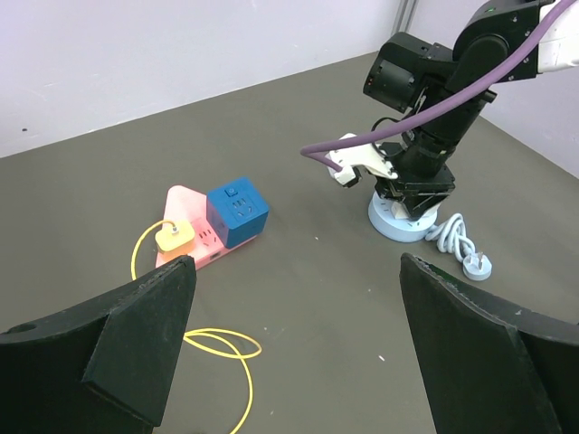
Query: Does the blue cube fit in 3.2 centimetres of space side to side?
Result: no
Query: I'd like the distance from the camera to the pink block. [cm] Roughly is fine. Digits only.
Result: 48
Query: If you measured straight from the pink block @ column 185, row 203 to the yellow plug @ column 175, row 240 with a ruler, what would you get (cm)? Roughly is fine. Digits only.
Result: 9
